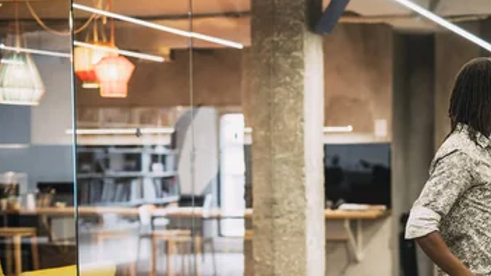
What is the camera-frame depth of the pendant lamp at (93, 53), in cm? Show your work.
Edge pixels: (105, 30), (82, 86)
True size parallel to the image plane ≈ 28.8 cm
Size in pixels = √((105 - 82)² + (86 - 30)²) = 61 px
Focal length ≈ 1080 px
Distance from the camera = focal length × true size / size in pixels = 1080 × 28.8 / 61 = 509.9 cm
